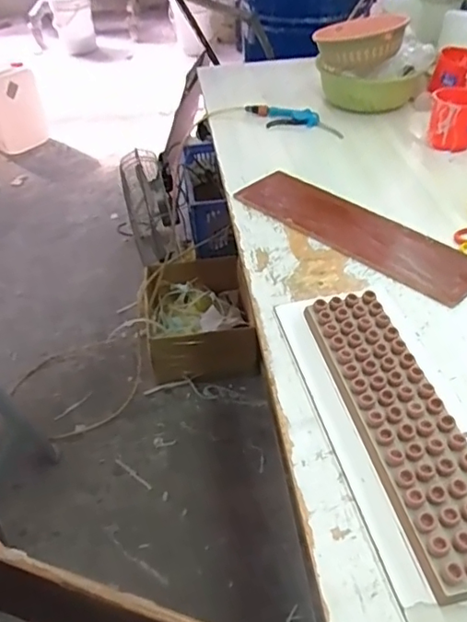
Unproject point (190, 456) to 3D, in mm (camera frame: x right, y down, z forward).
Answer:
(-134, 451, 1672)

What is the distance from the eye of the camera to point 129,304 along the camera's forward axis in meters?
2.090

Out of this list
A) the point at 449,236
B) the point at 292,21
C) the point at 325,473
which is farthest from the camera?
the point at 292,21

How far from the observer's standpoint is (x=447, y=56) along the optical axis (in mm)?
1613

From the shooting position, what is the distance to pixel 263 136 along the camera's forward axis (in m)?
1.475

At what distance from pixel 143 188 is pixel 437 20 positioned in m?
1.181

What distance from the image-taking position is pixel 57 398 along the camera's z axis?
1.868 metres

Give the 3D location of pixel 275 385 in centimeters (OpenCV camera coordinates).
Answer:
(6.3, 11.1, 81.2)

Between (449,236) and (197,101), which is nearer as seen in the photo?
(449,236)

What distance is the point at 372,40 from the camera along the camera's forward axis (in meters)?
1.362

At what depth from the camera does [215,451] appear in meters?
1.675

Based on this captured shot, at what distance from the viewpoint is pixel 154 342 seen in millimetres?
1785

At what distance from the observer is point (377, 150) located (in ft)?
4.605

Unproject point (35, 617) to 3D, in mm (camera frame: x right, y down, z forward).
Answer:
(-174, 270, 467)

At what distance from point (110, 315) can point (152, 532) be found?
89.0 cm

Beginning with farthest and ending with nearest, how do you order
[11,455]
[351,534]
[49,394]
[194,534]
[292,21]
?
[292,21] > [49,394] > [11,455] > [194,534] > [351,534]

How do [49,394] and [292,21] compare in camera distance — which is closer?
[49,394]

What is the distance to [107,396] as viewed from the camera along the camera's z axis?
187.1cm

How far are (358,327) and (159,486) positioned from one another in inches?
38.79

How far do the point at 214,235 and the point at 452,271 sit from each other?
3.959 feet

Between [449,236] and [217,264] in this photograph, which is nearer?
[449,236]

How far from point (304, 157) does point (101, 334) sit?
105.1 cm

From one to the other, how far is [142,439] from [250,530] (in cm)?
46.8
